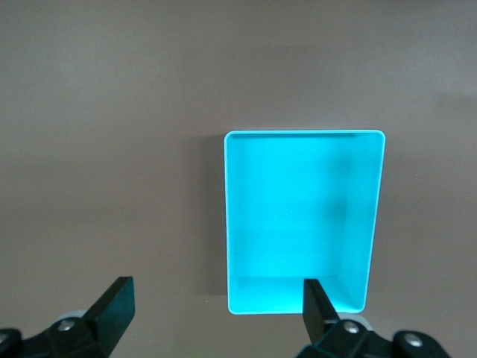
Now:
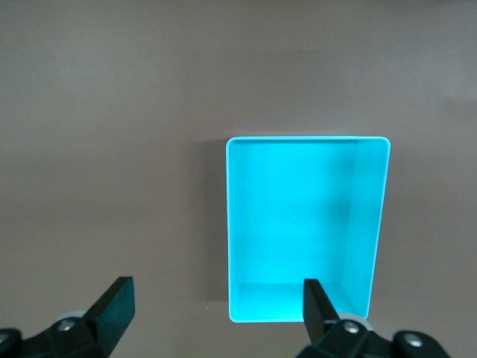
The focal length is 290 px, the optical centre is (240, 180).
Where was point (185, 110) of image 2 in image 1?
[184, 105]
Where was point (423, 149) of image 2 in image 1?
[418, 143]
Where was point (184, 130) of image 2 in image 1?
[183, 126]
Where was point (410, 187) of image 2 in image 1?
[406, 181]
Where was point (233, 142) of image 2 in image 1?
[231, 136]
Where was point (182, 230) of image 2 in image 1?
[181, 224]
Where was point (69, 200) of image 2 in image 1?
[70, 195]
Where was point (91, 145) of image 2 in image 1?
[91, 141]
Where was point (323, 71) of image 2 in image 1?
[319, 66]
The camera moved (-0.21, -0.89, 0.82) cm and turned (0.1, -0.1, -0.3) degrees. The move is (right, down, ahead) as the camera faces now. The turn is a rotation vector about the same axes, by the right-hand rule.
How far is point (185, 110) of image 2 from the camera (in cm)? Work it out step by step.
In image 1: (184, 105)
Lens distortion: small
Without the rotation = (184, 105) rotated by (-0.1, 0.1, 0.3) degrees = (185, 105)
Shift in y = 105 - 110 = -5 px, too small to triangulate
Depth by eye: about 50.4 cm
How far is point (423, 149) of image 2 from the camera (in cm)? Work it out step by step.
In image 1: (418, 143)
Lens distortion: small
Without the rotation = (418, 143) rotated by (-0.1, 0.1, 0.3) degrees = (419, 144)
Shift in y = 144 - 149 = -5 px, too small to triangulate
Depth by eye: about 52.0 cm
